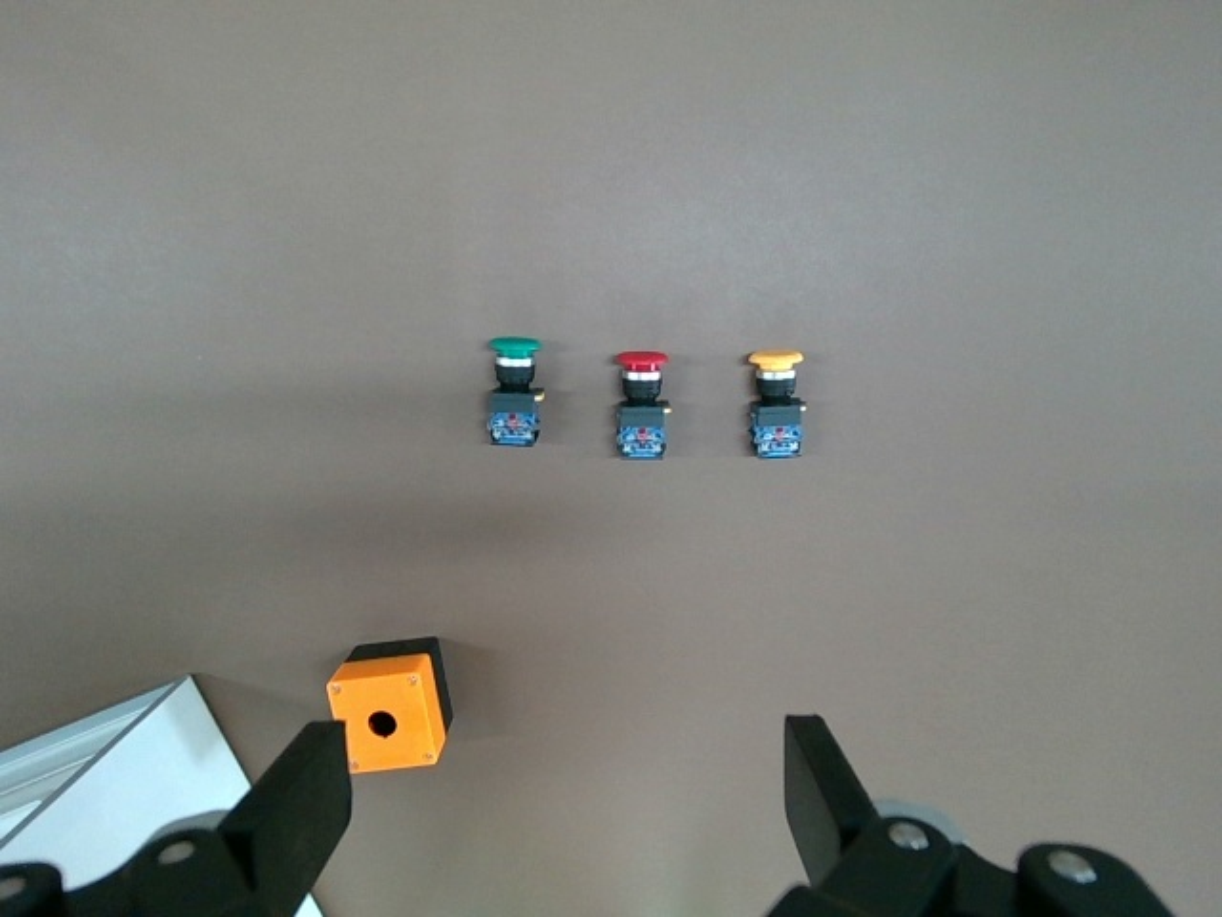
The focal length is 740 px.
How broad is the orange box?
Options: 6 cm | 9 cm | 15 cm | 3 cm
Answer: 9 cm
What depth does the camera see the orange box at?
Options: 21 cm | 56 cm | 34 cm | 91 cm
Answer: 56 cm
